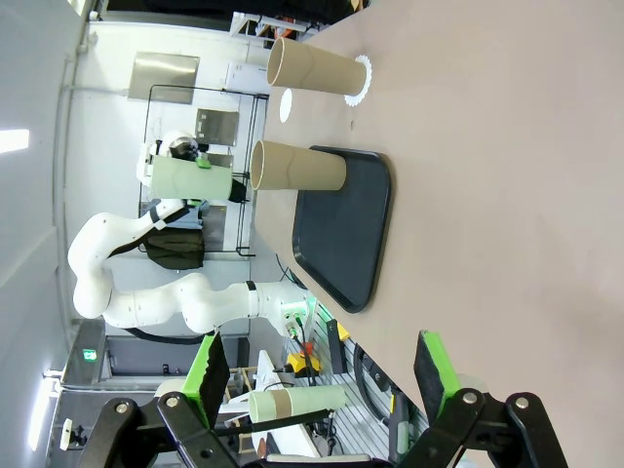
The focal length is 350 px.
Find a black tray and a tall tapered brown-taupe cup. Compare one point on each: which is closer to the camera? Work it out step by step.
Black tray: at (338, 229), depth ~ 64.5 cm
Tall tapered brown-taupe cup: at (299, 65), depth ~ 50.7 cm
Comparison: 50.7 < 64.5
Closer: tall tapered brown-taupe cup
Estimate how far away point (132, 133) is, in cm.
366.8
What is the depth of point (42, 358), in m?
2.85
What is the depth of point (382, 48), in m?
0.51
